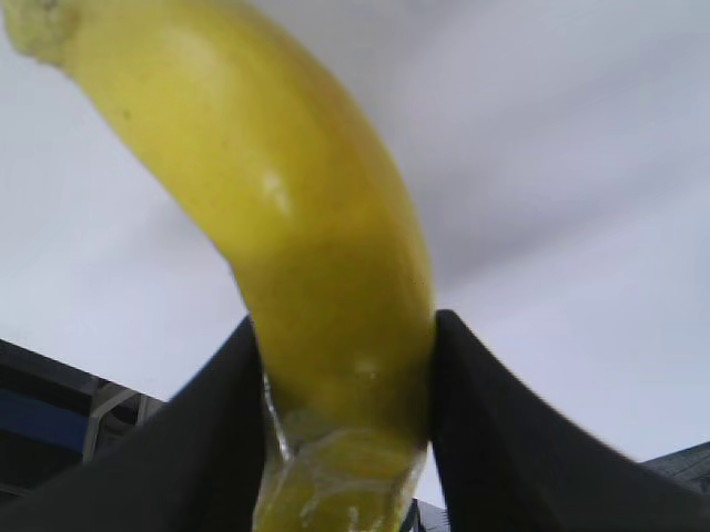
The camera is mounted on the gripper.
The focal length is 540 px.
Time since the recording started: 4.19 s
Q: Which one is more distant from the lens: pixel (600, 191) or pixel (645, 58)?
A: pixel (600, 191)
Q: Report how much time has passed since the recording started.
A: 4.19 seconds
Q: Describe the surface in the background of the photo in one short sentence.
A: It is a plain, pale whitish surface with soft shadows on it.
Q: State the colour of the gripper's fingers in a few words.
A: Black or dark grey
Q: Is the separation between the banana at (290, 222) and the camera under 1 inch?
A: No.
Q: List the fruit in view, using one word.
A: Banana
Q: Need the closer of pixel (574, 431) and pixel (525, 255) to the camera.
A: pixel (574, 431)
